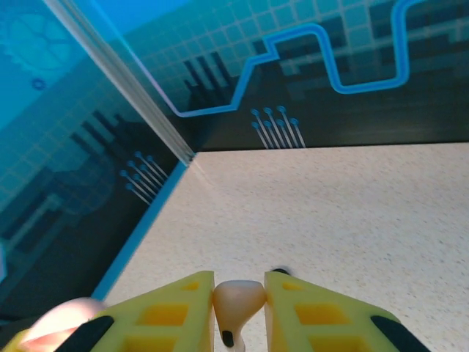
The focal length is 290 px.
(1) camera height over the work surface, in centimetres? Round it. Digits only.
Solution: 49
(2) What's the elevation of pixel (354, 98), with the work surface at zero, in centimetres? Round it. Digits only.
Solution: 13
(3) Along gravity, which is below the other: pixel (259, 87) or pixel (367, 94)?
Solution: pixel (367, 94)
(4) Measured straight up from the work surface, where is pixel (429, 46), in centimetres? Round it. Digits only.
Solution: 20
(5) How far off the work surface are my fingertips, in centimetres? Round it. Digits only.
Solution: 41
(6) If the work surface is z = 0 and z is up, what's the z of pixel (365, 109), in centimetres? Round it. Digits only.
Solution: 10
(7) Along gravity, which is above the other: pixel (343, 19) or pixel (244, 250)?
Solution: pixel (343, 19)
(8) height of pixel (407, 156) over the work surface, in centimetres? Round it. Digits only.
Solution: 0
